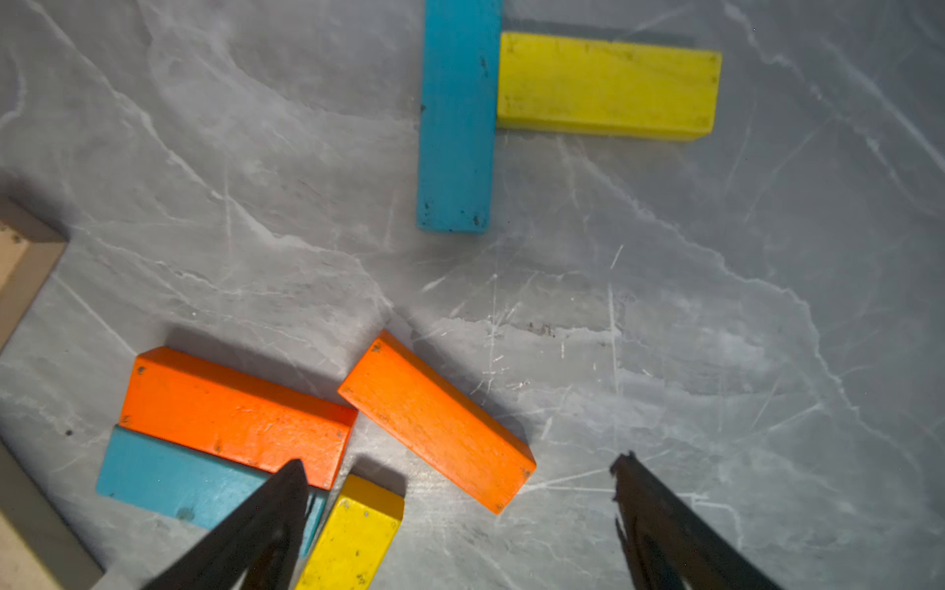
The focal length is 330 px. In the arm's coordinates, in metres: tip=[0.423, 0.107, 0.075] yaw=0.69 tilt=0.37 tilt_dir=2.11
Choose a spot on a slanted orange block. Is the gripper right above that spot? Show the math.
Slanted orange block: pixel (436, 421)
Spot straight below the gripper: (458, 401)
Error right in the picture ≈ -0.010 m
Error up in the picture ≈ -0.009 m
Picture right, in the arm's axes = (cos(yaw), sin(yaw)) = (cos(0.69), sin(0.69)) = (0.771, 0.637)
Picture up, in the arm's axes = (-sin(yaw), cos(yaw)) = (-0.637, 0.771)
Move = error right * picture right + error up * picture up = -0.010 * (0.771, 0.637) + (-0.009) * (-0.637, 0.771) = (-0.002, -0.013) m
New position = tip + move = (0.423, 0.107) + (-0.002, -0.013) = (0.421, 0.094) m
Length of the move = sqrt((-0.002)^2 + (-0.013)^2) = 0.013 m
Lined up (within 0.02 m)? 0.013 < 0.02, so yes
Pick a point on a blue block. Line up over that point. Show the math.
Blue block: pixel (456, 116)
Spot straight below the gripper: (458, 401)
Error right in the picture ≈ -0.002 m
Error up in the picture ≈ 0.109 m
Picture right, in the arm's axes = (cos(yaw), sin(yaw)) = (cos(0.69), sin(0.69)) = (0.771, 0.637)
Picture up, in the arm's axes = (-sin(yaw), cos(yaw)) = (-0.637, 0.771)
Move = error right * picture right + error up * picture up = -0.002 * (0.771, 0.637) + 0.109 * (-0.637, 0.771) = (-0.071, 0.083) m
New position = tip + move = (0.423, 0.107) + (-0.071, 0.083) = (0.352, 0.190) m
Length of the move = sqrt((-0.071)^2 + 0.083^2) = 0.109 m
Already lined up (within 0.02 m)? 0.109 >= 0.02, so no
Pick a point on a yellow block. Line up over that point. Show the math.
Yellow block: pixel (606, 84)
Spot straight below the gripper: (458, 401)
Error right in the picture ≈ 0.058 m
Error up in the picture ≈ 0.122 m
Picture right, in the arm's axes = (cos(yaw), sin(yaw)) = (cos(0.69), sin(0.69)) = (0.771, 0.637)
Picture up, in the arm's axes = (-sin(yaw), cos(yaw)) = (-0.637, 0.771)
Move = error right * picture right + error up * picture up = 0.058 * (0.771, 0.637) + 0.122 * (-0.637, 0.771) = (-0.033, 0.131) m
New position = tip + move = (0.423, 0.107) + (-0.033, 0.131) = (0.390, 0.238) m
Length of the move = sqrt((-0.033)^2 + 0.131^2) = 0.135 m
Already lined up (within 0.02 m)? 0.135 >= 0.02, so no
